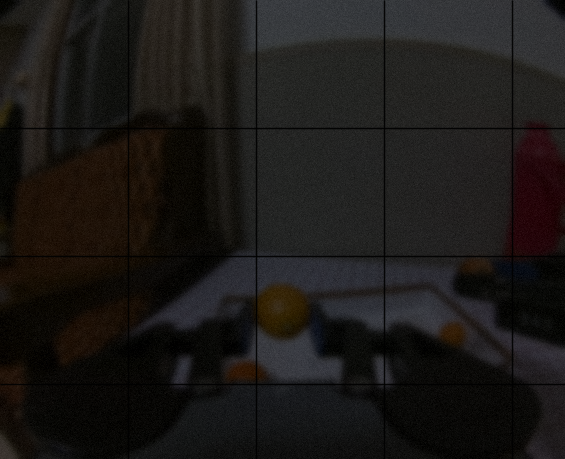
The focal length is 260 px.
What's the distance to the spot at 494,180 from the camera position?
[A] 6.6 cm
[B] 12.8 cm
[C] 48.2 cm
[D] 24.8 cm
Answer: C
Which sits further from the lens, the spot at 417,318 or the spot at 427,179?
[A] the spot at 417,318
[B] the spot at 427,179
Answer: B
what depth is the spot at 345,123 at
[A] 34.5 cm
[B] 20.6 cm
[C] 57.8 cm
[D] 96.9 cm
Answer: C
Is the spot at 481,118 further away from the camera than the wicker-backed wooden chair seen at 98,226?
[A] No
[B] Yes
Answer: A
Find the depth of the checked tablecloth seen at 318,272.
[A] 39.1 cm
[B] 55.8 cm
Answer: B
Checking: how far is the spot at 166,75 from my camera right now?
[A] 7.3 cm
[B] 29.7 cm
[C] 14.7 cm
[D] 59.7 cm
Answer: D
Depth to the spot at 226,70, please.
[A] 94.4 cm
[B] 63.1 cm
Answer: B
